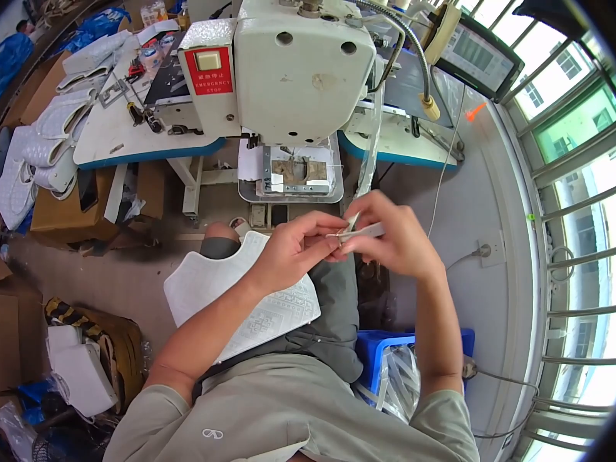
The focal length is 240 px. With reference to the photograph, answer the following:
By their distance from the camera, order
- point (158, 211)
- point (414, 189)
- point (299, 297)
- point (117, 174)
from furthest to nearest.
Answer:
point (414, 189) > point (158, 211) > point (117, 174) > point (299, 297)

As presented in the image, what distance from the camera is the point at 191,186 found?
1004 mm

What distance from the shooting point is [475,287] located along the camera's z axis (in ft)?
1.79

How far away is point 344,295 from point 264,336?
8.68 inches

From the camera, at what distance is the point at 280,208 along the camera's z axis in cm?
121.4

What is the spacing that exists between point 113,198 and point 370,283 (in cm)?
119.2

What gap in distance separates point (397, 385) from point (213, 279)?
515 millimetres

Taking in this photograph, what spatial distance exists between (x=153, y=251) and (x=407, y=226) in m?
1.15

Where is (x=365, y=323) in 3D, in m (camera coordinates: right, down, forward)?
(0.272, 0.424, 1.029)

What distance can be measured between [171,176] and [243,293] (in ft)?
2.96

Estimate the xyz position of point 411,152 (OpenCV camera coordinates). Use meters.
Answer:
(0.285, -0.216, 0.588)

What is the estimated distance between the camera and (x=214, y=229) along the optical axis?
1.973 feet

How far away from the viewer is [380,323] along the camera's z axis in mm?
1022

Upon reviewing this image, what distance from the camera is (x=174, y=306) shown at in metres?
0.43

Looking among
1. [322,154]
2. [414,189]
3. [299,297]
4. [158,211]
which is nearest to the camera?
[322,154]

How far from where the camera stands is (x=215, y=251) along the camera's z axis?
0.55 meters

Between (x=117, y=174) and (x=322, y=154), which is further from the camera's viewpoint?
(x=117, y=174)

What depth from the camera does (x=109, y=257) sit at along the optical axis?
0.92 metres

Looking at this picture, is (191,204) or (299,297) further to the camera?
(191,204)

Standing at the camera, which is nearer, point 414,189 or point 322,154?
point 322,154

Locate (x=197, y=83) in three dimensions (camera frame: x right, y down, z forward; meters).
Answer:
(-0.090, -0.126, 0.157)

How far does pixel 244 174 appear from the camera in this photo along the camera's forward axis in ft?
1.16

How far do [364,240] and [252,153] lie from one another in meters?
0.23
